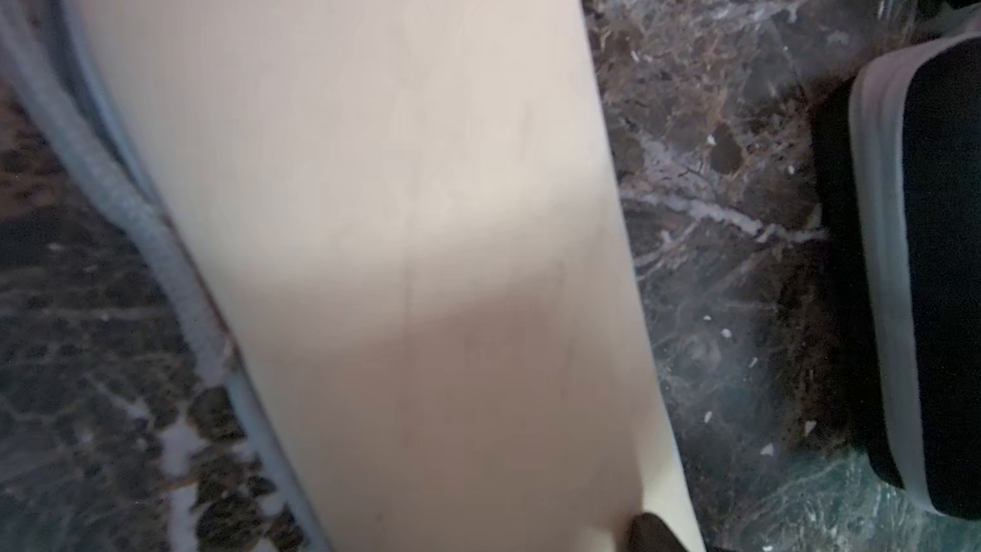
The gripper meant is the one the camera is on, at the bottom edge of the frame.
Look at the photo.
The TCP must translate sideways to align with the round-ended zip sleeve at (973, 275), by 16.8 cm to the right.
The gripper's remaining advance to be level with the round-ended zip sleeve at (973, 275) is 7.5 cm.
